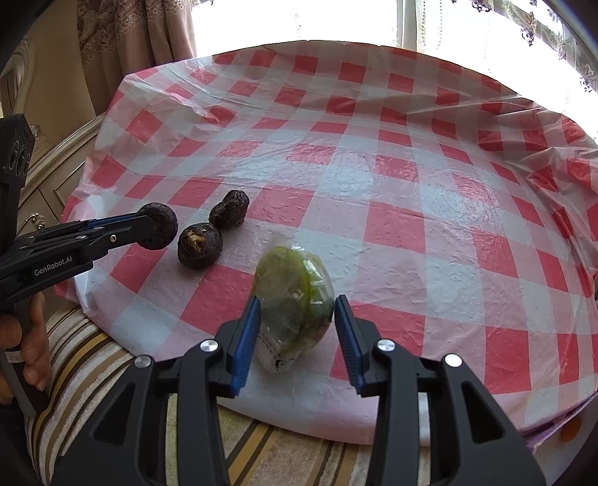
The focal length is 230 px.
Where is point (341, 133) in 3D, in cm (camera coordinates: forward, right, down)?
(33.6, 7.0, -18.1)

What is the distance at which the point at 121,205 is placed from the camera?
0.851 feet

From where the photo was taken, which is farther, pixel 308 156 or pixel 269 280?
pixel 308 156

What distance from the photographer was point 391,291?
15.5 cm

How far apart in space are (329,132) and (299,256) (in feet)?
0.996

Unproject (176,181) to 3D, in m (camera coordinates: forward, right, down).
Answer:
(0.276, -0.166, -0.089)

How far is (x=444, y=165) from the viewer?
271 mm

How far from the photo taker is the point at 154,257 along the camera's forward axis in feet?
0.624

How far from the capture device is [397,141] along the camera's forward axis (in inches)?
12.58

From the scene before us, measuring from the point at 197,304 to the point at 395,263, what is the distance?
155mm

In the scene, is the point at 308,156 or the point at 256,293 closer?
the point at 256,293

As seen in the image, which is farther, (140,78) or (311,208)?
(140,78)

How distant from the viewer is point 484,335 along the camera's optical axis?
12.1 centimetres

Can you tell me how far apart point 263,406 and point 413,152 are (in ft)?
1.155

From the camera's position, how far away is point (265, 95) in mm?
425

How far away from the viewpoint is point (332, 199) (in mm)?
224

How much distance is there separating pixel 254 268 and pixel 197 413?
13.5cm
